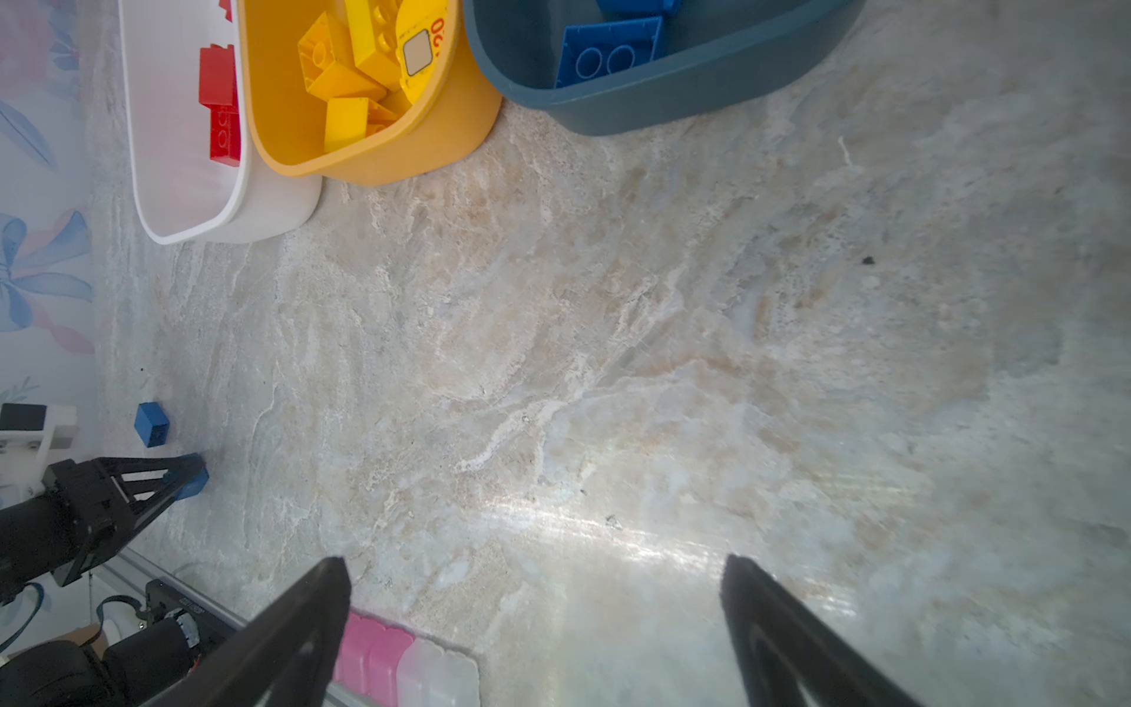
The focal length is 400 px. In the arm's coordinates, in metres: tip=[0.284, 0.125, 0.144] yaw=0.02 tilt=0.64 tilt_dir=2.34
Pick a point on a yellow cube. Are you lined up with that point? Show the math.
Yellow cube: pixel (331, 77)
Spot straight below the gripper: (642, 449)
Gap right in the picture ≈ -0.178 m
Gap up in the picture ≈ 0.209 m
Picture right, in the arm's axes = (cos(yaw), sin(yaw)) = (cos(0.02), sin(0.02)) = (1.000, 0.020)
Picture up, in the arm's axes = (-sin(yaw), cos(yaw)) = (-0.020, 1.000)
Move = gap right × picture right + gap up × picture up = -0.178 × (1.000, 0.020) + 0.209 × (-0.020, 1.000) = (-0.182, 0.205) m
Goal = tip + move = (0.284, 0.125) + (-0.182, 0.205) = (0.102, 0.330) m
Distance to move = √((-0.182)² + 0.205²) = 0.274 m
Lined up (within 0.02 m)? 0.274 ≥ 0.02, so no
